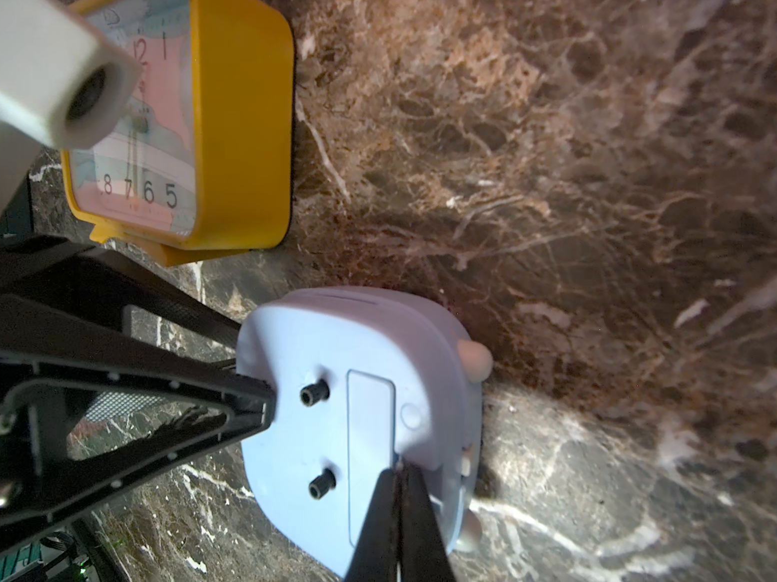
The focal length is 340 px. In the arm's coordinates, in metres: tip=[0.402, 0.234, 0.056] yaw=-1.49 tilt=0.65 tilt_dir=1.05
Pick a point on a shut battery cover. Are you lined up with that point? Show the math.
Shut battery cover: pixel (368, 451)
Going straight down, the gripper lands at: (421, 457)
Error right in the picture ≈ -0.017 m
Error up in the picture ≈ -0.001 m
Picture right, in the arm's axes = (cos(yaw), sin(yaw)) = (cos(-1.49), sin(-1.49)) = (0.081, -0.997)
Picture up, in the arm's axes = (-sin(yaw), cos(yaw)) = (0.997, 0.081)
Move = error right × picture right + error up × picture up = -0.017 × (0.081, -0.997) + (-0.001) × (0.997, 0.081) = (-0.002, 0.017) m
Goal = tip + move = (0.402, 0.234) + (-0.002, 0.017) = (0.400, 0.251) m
Distance to move = √((-0.002)² + 0.017²) = 0.017 m
Lined up (within 0.02 m)? 0.017 < 0.02, so yes
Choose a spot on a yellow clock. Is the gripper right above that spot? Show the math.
Yellow clock: pixel (241, 114)
Going straight down, the gripper lands at: (421, 457)
Error right in the picture ≈ -0.078 m
Error up in the picture ≈ 0.110 m
Picture right, in the arm's axes = (cos(yaw), sin(yaw)) = (cos(-1.49), sin(-1.49)) = (0.081, -0.997)
Picture up, in the arm's axes = (-sin(yaw), cos(yaw)) = (0.997, 0.081)
Move = error right × picture right + error up × picture up = -0.078 × (0.081, -0.997) + 0.110 × (0.997, 0.081) = (0.103, 0.087) m
Goal = tip + move = (0.402, 0.234) + (0.103, 0.087) = (0.505, 0.321) m
Distance to move = √(0.103² + 0.087²) = 0.135 m
Lined up (within 0.02 m)? 0.135 ≥ 0.02, so no
